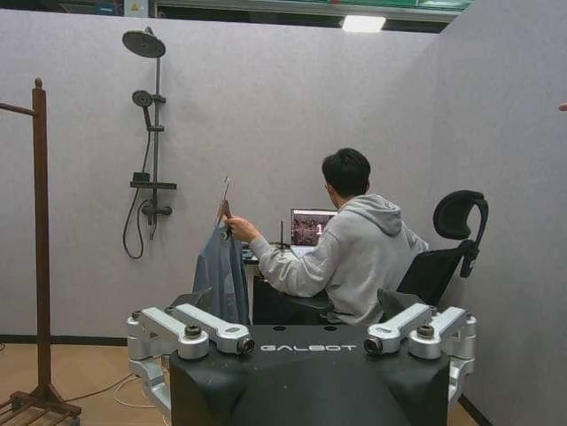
Prompt: The black shower stand at 156,135 — depth?
A: 3.6 ft
B: 7.2 ft
C: 1.8 ft
Response: B

Prompt: Point 237,39 — depth?
A: 4.1 ft
B: 12.9 ft
C: 7.3 ft
Response: C

Prompt: The garment at 221,271 — depth?
A: 3.9 ft
B: 1.9 ft
C: 0.9 ft
Response: A

Prompt: The clothes rack at 40,240 — depth?
A: 2.6 ft
B: 5.0 ft
Response: B

